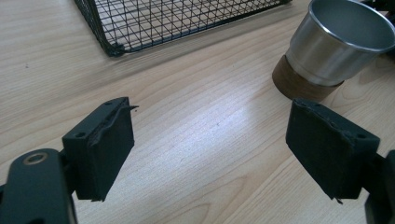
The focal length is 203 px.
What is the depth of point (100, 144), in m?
0.072
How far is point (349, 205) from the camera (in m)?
0.173
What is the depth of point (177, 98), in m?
0.210
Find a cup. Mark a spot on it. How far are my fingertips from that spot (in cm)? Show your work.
Where the fingertips would meet: pixel (206, 102), depth ≈ 10.8 cm
Cup: pixel (341, 44), depth ≈ 16.3 cm
Ahead = object depth - fingertip depth = 16.3 - 10.8 = 5.5 cm
Right of the fingertips ≈ 11.2 cm
Down from the fingertips ≈ -5.0 cm
Straight-line distance = √(ahead² + right² + down²) = √(5.5² + 11.2² + (-5.0)²) = 13.4 cm
